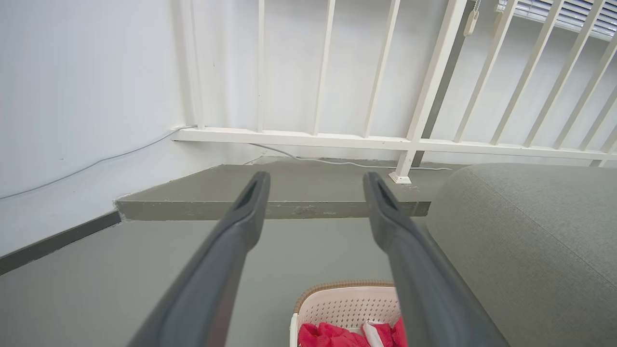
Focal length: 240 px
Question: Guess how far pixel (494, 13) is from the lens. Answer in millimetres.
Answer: That's 849 mm.

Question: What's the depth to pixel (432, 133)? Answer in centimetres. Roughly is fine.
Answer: Around 112 cm.

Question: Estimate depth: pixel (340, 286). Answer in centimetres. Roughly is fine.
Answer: Approximately 48 cm.

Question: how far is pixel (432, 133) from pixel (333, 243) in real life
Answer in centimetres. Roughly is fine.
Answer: Estimated: 76 cm.

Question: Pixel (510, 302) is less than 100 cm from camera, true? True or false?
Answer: true

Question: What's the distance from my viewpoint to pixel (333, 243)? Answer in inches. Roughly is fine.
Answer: It's about 29 in away.

